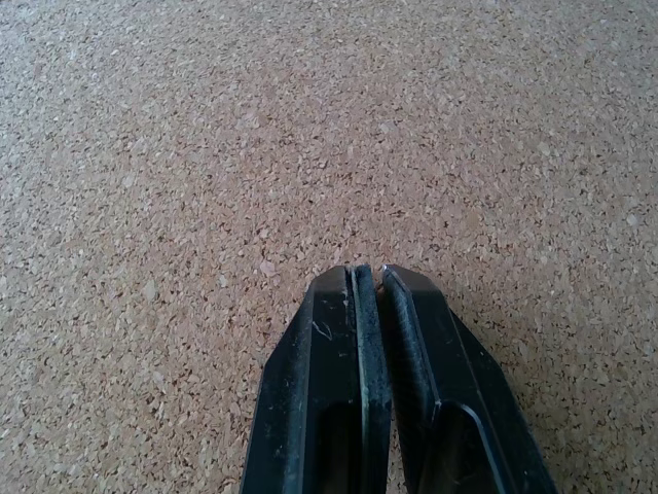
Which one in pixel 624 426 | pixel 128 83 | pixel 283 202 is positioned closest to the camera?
pixel 624 426

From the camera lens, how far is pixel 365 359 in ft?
0.21

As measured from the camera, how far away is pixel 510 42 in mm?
139

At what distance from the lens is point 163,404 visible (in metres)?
0.10

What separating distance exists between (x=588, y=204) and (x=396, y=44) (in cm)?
8.3

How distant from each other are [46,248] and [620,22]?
0.663ft

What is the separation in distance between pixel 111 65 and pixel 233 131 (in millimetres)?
61

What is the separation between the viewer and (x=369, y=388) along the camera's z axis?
62 millimetres

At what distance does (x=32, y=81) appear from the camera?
5.88 inches

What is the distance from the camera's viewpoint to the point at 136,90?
144 millimetres

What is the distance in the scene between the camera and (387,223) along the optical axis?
0.377 ft

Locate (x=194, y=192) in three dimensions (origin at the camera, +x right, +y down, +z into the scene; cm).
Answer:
(-4.1, -1.7, 12.4)

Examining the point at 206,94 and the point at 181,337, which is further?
the point at 206,94

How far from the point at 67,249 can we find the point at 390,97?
11.1 cm

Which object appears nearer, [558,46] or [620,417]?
[620,417]

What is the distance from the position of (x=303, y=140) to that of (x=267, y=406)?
0.09m

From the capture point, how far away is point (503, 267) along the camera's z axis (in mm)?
107

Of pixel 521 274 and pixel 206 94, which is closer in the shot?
pixel 521 274

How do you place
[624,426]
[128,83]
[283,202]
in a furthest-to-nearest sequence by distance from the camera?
[128,83] > [283,202] > [624,426]

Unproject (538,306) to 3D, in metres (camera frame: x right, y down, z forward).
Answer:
(0.053, 0.014, 0.103)

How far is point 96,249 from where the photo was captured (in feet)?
0.39

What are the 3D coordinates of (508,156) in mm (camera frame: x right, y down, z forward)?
(54, -28, 121)

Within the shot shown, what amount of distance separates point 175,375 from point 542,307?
0.10 meters
